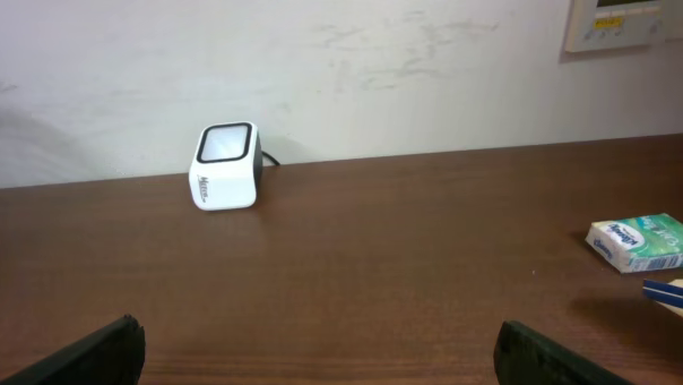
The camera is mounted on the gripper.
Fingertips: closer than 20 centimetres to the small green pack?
No.

